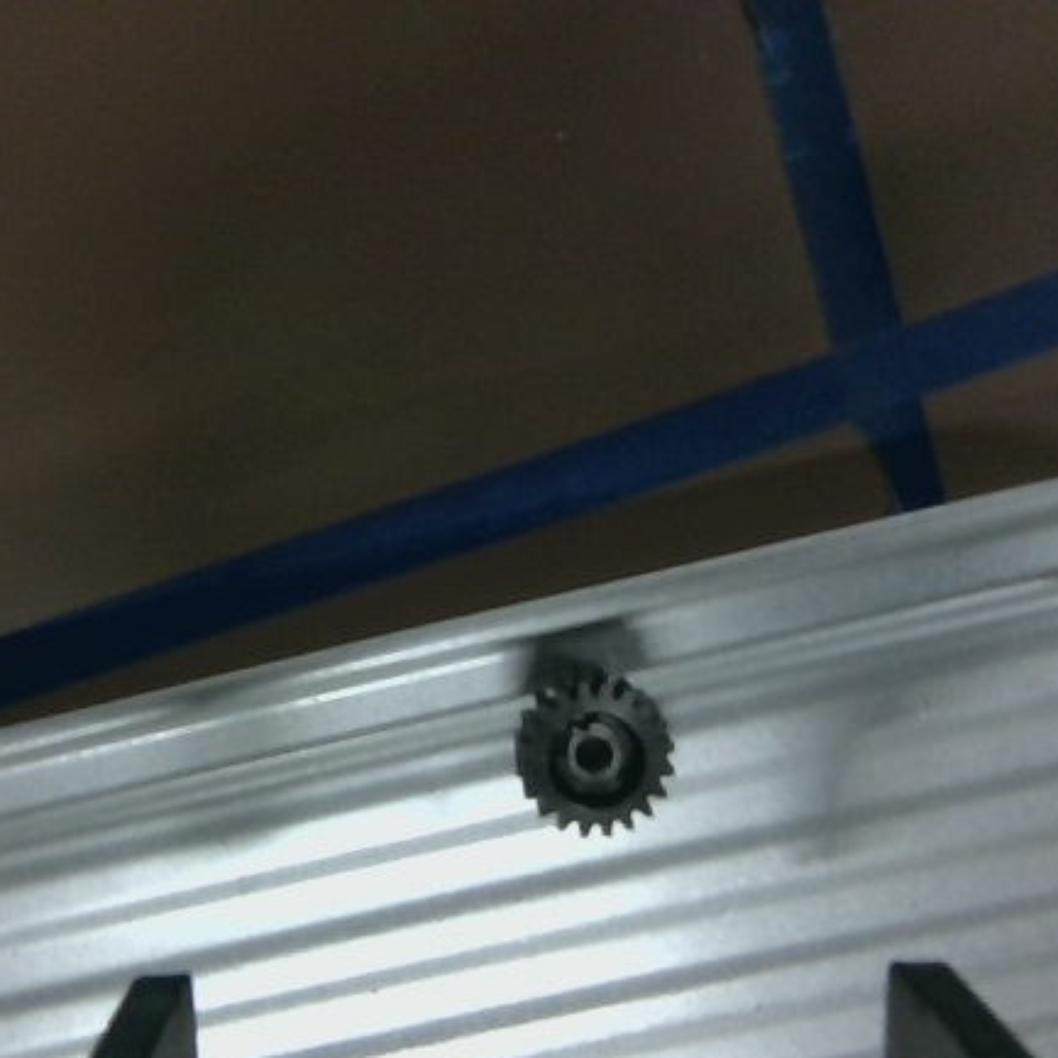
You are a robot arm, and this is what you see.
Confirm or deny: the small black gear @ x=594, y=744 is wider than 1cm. yes
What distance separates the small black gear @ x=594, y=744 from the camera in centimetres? 15.7cm, roughly.
